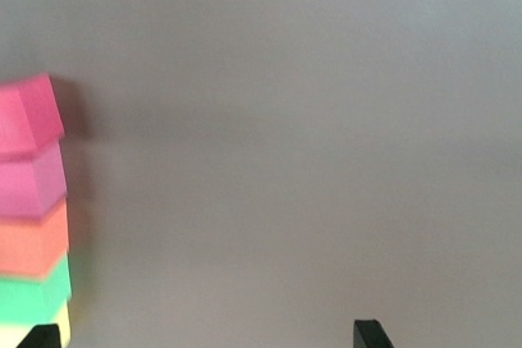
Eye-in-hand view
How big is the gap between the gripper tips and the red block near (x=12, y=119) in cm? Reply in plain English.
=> approx 33.2 cm
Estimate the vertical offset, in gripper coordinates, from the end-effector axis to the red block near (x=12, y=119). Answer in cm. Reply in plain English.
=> It's 5.6 cm up.
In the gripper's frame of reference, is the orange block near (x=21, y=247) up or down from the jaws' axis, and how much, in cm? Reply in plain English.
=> Go 6.9 cm down.
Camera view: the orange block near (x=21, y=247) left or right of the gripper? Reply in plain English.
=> Left, I think.
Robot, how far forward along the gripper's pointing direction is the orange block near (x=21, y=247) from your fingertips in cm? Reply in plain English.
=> 30.5 cm from the fingertips.
